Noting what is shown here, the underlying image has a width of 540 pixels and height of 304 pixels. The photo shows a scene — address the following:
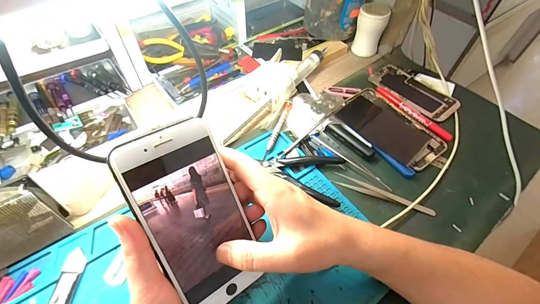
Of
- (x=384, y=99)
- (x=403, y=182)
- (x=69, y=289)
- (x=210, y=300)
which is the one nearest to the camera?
(x=210, y=300)

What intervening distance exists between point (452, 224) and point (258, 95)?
1.022 ft

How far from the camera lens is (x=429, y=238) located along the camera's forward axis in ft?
1.071

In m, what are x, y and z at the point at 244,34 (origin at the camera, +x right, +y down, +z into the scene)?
(-0.050, -0.226, 0.530)

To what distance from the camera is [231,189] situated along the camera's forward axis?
23.7cm

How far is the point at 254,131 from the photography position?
415mm

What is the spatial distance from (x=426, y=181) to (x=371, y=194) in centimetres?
8.3

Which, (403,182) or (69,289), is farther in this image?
(403,182)

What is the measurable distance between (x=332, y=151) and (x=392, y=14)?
0.987ft

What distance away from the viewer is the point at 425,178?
37.1 cm

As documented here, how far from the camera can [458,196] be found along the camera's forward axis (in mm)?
354

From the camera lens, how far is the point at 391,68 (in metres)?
0.518

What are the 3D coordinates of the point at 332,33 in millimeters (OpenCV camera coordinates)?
(121, -230, 532)

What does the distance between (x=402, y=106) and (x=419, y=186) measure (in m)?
0.149

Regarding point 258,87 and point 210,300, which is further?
point 258,87

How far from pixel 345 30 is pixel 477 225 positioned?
389mm

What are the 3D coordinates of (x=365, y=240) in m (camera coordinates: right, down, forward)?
(0.080, 0.074, 0.230)

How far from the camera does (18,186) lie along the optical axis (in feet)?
0.855

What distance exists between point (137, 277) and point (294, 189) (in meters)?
0.133

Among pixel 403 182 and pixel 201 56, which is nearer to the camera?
pixel 403 182

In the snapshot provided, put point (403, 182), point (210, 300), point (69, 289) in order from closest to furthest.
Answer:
point (210, 300) < point (69, 289) < point (403, 182)

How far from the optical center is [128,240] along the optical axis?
0.189 m

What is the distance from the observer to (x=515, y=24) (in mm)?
1439
